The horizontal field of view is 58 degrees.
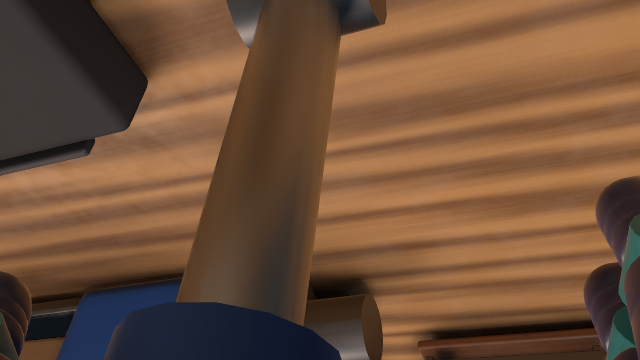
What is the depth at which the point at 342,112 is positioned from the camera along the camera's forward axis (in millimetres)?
472

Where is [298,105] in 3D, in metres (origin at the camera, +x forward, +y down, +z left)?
(0.140, -0.018, 0.005)

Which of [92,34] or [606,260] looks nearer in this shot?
[92,34]

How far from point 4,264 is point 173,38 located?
460mm

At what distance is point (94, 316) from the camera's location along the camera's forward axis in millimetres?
687

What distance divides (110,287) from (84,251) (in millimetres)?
68

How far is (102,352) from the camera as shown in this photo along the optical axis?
0.65m

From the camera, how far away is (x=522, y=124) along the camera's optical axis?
462 mm

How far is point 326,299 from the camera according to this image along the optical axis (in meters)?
0.64

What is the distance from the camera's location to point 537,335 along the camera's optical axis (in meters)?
0.68

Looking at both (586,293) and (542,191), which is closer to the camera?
(586,293)

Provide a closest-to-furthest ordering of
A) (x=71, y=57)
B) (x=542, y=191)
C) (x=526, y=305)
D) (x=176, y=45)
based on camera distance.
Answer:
(x=71, y=57), (x=176, y=45), (x=542, y=191), (x=526, y=305)

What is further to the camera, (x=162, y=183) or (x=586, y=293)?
(x=162, y=183)

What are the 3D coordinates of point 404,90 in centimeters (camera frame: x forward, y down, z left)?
(44.8, -6.9, -6.5)

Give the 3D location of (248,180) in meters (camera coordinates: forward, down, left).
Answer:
(0.123, 0.000, 0.015)

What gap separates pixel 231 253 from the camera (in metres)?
0.11

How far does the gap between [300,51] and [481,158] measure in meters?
0.37

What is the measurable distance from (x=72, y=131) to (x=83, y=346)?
13.15 inches

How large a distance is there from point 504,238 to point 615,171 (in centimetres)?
12.8

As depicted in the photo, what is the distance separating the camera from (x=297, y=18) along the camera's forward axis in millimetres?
161

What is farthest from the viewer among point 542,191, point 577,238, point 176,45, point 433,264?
point 433,264

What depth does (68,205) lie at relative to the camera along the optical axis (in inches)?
24.12

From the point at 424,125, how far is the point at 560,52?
0.12m
